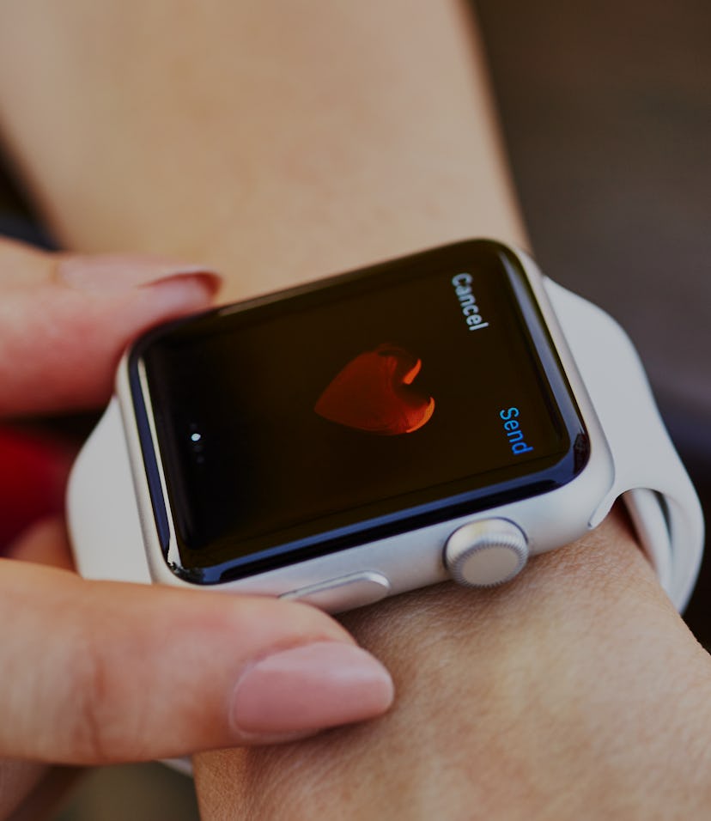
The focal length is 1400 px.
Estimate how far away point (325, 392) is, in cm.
12.3
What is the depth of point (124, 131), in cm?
16.2
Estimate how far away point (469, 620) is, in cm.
12.2
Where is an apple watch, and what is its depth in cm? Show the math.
Pixel: (381, 437)
Endpoints: (76, 467), (656, 416)
Span in pixels = sqrt((656 - 76)^2 + (467 - 416)^2) = 582 px
Physical span ≈ 5.0 cm
Distance from the camera = focal length * physical span / span in pixels = 1400 * 5.0 / 582 = 12.0 cm
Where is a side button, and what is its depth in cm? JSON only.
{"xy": [343, 592], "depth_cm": 11.5}
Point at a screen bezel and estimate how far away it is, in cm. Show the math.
Pixel: (403, 515)
Endpoints: (152, 505), (561, 364)
Span in pixels = sqrt((561 - 152)^2 + (505 - 364)^2) = 433 px
Physical span ≈ 3.6 cm
Distance from the camera = focal length * physical span / span in pixels = 1400 * 3.6 / 433 = 11.6 cm
